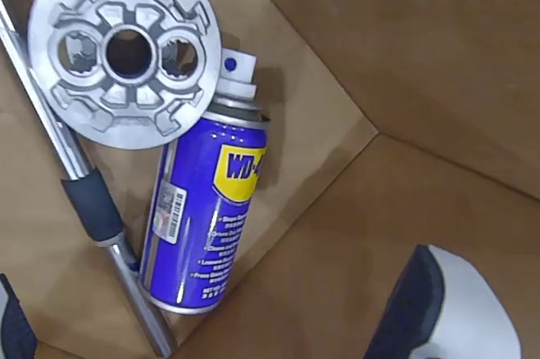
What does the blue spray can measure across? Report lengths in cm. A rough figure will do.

4

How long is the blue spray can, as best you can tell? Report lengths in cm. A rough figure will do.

12

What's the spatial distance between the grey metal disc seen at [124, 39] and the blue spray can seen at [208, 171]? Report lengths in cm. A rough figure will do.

6

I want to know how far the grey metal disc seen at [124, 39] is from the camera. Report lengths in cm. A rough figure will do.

12

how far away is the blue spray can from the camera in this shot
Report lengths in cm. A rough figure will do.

16

